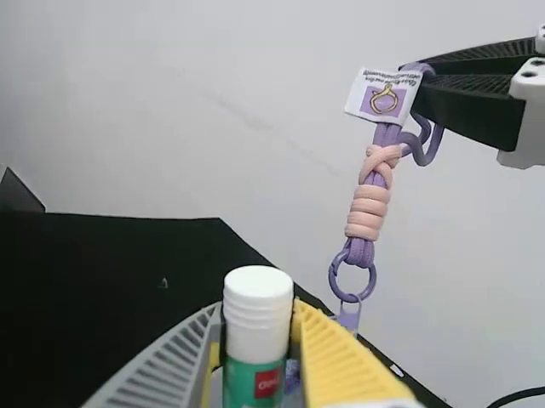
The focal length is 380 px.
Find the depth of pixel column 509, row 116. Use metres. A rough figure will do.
0.16
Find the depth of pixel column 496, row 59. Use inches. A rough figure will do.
7
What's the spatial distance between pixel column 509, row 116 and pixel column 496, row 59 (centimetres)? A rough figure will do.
4
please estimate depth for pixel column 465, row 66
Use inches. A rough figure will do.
8
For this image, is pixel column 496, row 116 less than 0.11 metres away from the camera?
no
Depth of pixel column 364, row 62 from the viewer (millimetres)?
569
